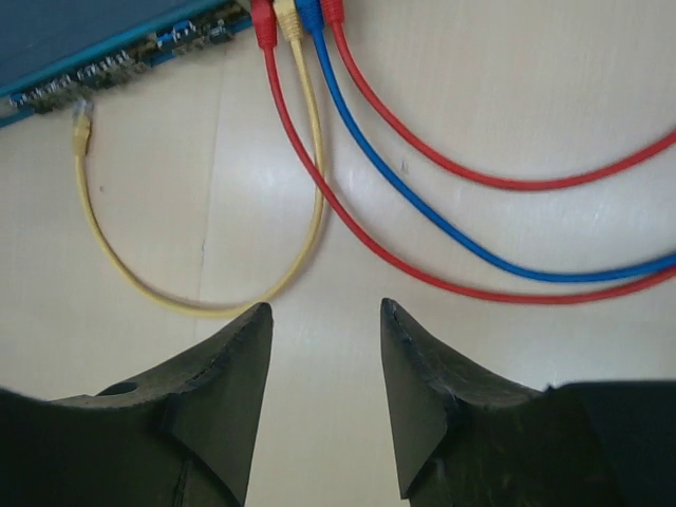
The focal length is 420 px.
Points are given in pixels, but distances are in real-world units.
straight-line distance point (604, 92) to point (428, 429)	23.9 centimeters
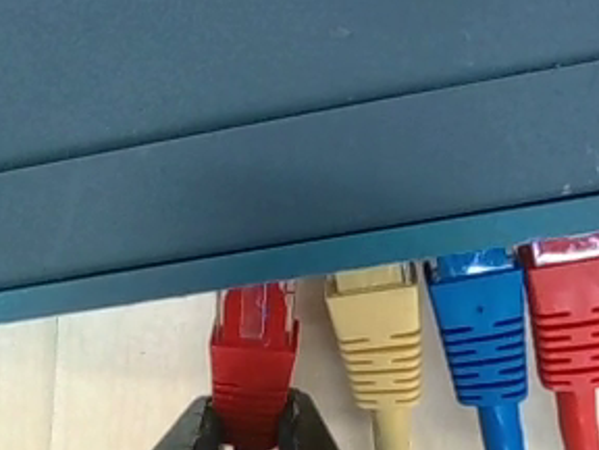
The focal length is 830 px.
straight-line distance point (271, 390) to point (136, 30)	6.1 centimeters
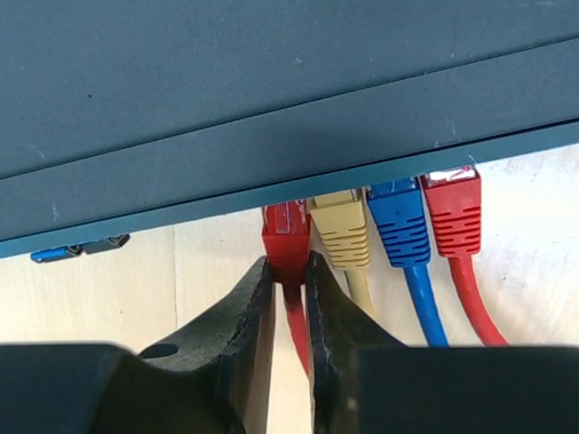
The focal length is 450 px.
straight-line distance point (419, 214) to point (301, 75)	4.9 centimeters
